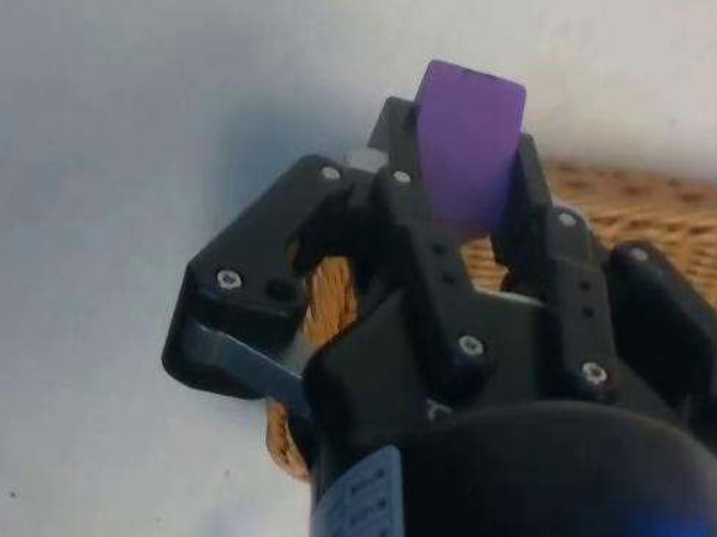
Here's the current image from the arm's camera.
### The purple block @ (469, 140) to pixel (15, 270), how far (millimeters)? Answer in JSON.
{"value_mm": 286}

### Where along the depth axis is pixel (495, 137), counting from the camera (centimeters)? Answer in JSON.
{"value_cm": 21.7}

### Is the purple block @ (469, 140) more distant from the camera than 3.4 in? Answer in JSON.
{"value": true}

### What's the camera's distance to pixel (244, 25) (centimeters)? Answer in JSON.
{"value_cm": 35.5}

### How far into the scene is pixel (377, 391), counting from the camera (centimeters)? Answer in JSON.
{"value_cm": 13.5}

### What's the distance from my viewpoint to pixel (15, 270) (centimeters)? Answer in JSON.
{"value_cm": 42.5}

